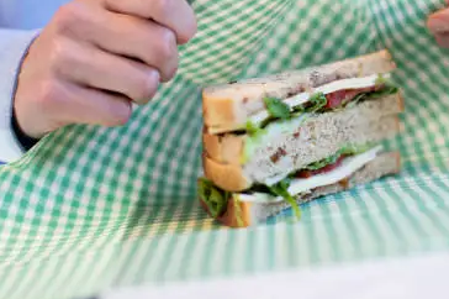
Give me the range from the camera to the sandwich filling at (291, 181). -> 55.1 cm
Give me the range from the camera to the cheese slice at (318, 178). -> 56.2 cm
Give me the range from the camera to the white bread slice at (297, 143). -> 56.0 cm
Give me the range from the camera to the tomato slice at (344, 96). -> 58.1 cm
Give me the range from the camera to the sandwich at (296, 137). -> 56.0 cm
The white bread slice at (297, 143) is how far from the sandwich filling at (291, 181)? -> 2.1 cm
